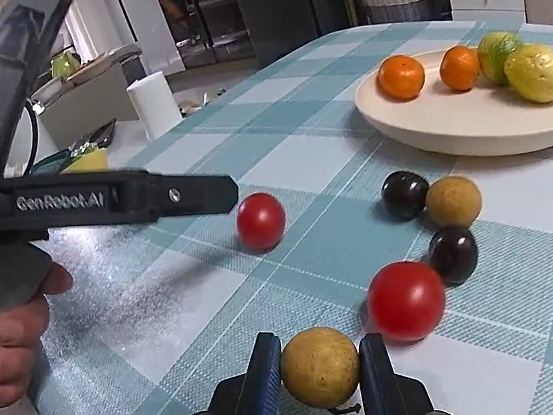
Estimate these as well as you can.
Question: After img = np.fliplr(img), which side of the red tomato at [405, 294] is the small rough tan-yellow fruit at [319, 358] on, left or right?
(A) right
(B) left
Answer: A

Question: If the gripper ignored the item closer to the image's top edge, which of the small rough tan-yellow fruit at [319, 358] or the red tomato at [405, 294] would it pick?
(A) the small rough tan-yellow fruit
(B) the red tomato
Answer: A

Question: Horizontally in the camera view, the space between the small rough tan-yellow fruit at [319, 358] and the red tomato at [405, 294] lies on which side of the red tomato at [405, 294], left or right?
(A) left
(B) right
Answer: A

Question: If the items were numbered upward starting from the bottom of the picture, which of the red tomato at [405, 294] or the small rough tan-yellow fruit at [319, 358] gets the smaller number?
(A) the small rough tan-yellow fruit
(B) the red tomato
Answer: A

